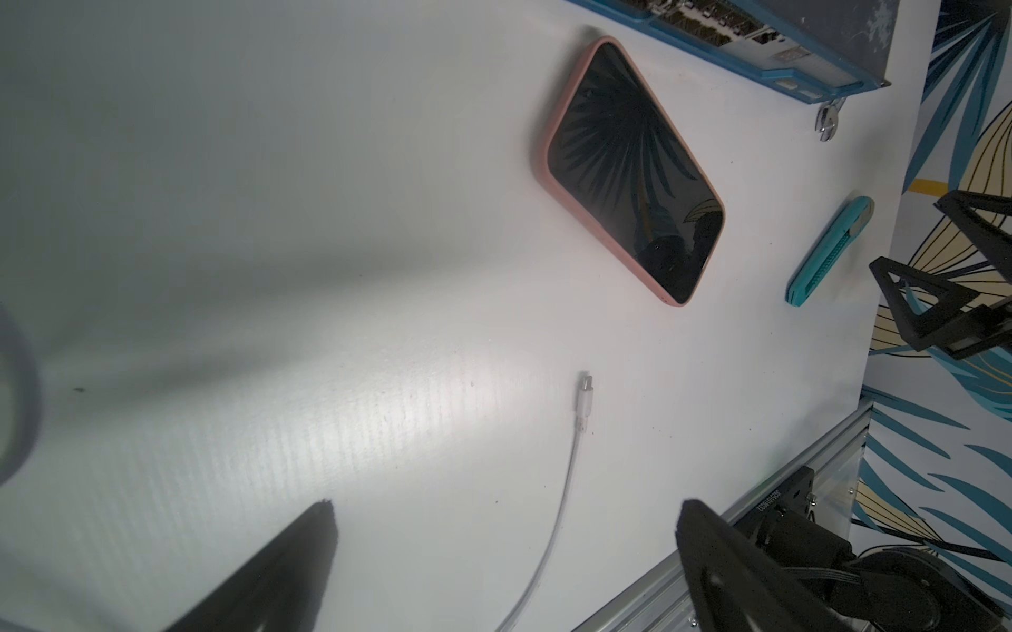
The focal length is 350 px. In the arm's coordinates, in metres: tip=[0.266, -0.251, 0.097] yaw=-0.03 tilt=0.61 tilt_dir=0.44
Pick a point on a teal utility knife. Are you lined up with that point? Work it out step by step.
Teal utility knife: pixel (852, 218)
Where the gripper would land if lowered vertically: (412, 399)
Offset right in the image ≈ 0.427 m
Offset up in the image ≈ 0.082 m
Image right, in the arm's axes = (cos(yaw), sin(yaw)) = (cos(-0.03), sin(-0.03)) = (1.000, -0.030)
Image up, in the arm's axes = (-sin(yaw), cos(yaw)) = (0.030, 1.000)
Move = offset right × image right + offset up × image up = 0.427 × (1.000, -0.030) + 0.082 × (0.030, 1.000) = (0.429, 0.069) m
New position = tip + move = (0.266, -0.251) + (0.429, 0.069) = (0.695, -0.182) m
Distance to move = √(0.429² + 0.069²) = 0.435 m
Lined up (within 0.02 m)? 0.435 ≥ 0.02, so no
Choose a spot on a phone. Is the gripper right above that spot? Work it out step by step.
Phone: pixel (616, 165)
Where the gripper would land if lowered vertically: (412, 399)
Offset right in the image ≈ 0.111 m
Offset up in the image ≈ 0.102 m
Image right, in the arm's axes = (cos(yaw), sin(yaw)) = (cos(-0.03), sin(-0.03)) = (1.000, -0.030)
Image up, in the arm's axes = (-sin(yaw), cos(yaw)) = (0.030, 1.000)
Move = offset right × image right + offset up × image up = 0.111 × (1.000, -0.030) + 0.102 × (0.030, 1.000) = (0.114, 0.099) m
New position = tip + move = (0.266, -0.251) + (0.114, 0.099) = (0.380, -0.152) m
Distance to move = √(0.114² + 0.099²) = 0.151 m
Lined up (within 0.02 m)? 0.151 ≥ 0.02, so no
